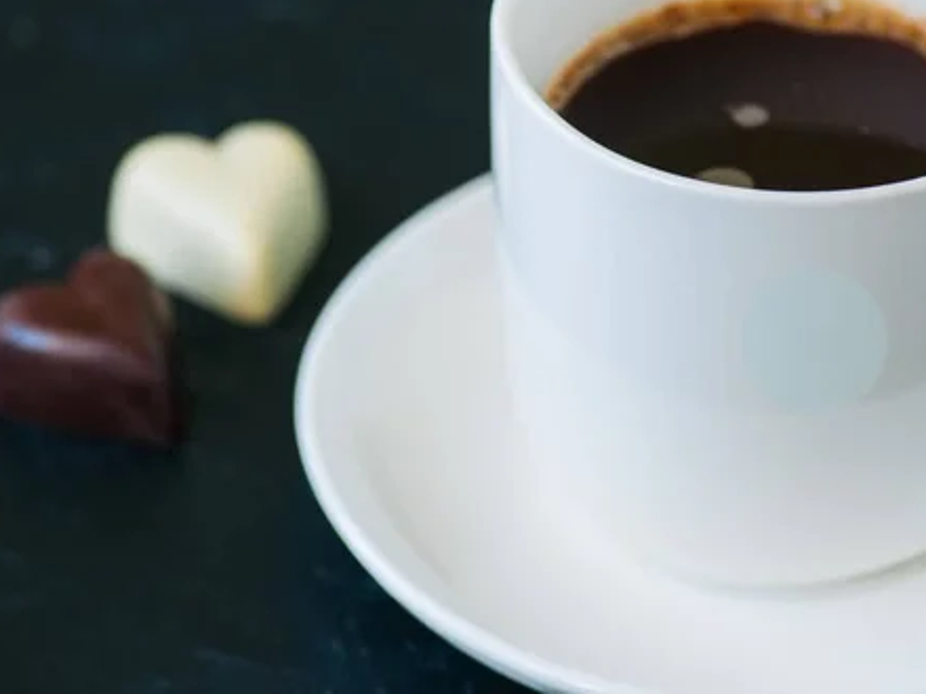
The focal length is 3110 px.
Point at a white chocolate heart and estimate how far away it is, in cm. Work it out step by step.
Position in the image: (222, 215)
Edge pixels: (110, 198), (325, 232)
Apparent size = sqrt((325 - 110)^2 + (232 - 198)^2) = 218 px
Physical size: about 2.8 cm
Distance = focal length * physical size / apparent size = 3110 * 2.8 / 218 = 39.9 cm
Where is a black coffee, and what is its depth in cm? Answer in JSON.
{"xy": [792, 91], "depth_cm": 37.0}
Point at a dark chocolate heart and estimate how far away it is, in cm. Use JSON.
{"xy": [87, 354], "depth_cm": 37.8}
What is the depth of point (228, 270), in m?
0.396
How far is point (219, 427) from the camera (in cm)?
38.5
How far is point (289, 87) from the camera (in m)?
0.442
